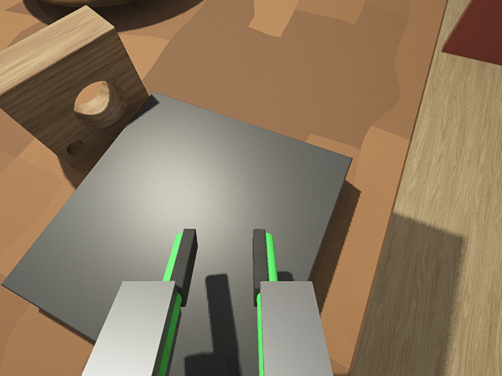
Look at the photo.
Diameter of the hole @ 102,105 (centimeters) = 4 centimeters
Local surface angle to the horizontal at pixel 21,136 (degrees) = 0 deg
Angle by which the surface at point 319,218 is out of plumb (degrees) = 90 deg
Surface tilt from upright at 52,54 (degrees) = 90 deg
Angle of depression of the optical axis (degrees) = 63 deg
